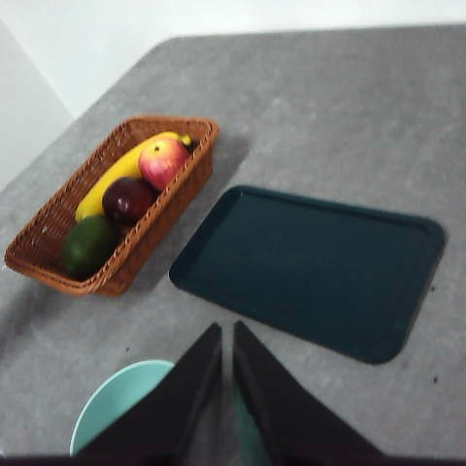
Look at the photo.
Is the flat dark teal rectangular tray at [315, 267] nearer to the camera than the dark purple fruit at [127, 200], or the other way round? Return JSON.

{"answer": "flat dark teal rectangular tray"}

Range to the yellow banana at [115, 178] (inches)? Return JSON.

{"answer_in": 23.6}

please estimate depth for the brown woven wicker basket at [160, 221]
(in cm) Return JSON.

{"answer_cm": 54.2}

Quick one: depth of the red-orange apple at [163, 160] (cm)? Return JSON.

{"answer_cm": 56.3}

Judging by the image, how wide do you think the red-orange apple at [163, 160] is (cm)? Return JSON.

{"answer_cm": 6.7}

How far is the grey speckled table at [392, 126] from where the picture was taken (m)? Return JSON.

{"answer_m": 0.547}

